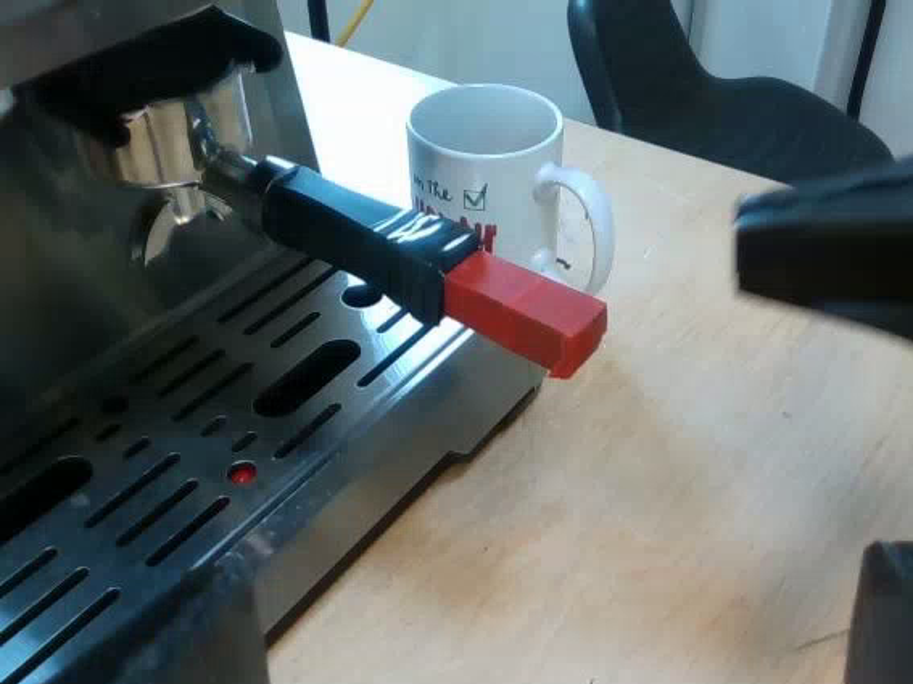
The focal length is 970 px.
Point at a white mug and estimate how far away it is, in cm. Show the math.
Pixel: (512, 184)
Edges: (407, 131), (610, 212)
Size in pixels = √((610 - 407)² + (212 - 131)²) = 219 px
Actual size ≈ 10.9 cm
Depth = focal length × actual size / size in pixels = 970 × 10.9 / 219 = 48.3 cm
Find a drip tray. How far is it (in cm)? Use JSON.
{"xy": [298, 398], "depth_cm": 41.0}
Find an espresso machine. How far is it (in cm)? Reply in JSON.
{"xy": [227, 406], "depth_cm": 39.5}
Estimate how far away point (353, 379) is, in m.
0.41
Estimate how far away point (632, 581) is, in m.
0.41
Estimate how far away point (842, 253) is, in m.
0.24
